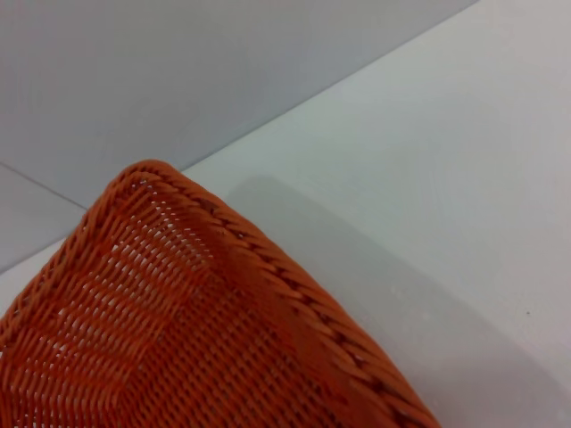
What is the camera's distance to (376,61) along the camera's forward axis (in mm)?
429

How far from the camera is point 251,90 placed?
41.0cm

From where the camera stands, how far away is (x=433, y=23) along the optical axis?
41.1 centimetres

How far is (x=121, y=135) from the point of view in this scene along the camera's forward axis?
16.17 inches

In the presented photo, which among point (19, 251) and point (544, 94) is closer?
point (544, 94)

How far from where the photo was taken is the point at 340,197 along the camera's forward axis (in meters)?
0.39

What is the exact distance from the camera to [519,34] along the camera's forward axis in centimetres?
37.5

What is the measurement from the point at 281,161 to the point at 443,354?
0.645 feet

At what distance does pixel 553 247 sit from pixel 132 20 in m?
0.28

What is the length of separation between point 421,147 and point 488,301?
4.59 inches

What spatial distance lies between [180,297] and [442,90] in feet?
0.78

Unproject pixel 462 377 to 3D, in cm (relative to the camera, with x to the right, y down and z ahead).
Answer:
(9.3, 8.8, 29.5)

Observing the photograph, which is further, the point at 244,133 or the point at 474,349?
the point at 244,133

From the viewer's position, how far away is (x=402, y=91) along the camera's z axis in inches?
15.75

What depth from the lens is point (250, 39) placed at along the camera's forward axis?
375 mm

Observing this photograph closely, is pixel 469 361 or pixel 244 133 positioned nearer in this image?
pixel 469 361

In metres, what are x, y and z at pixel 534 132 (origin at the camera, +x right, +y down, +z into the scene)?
(0.150, -0.051, 0.335)

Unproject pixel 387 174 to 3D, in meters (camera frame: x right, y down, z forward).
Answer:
(0.066, -0.028, 0.373)

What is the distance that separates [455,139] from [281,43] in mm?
138

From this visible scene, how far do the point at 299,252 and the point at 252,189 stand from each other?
7.9cm

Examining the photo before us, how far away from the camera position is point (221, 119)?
0.43 metres
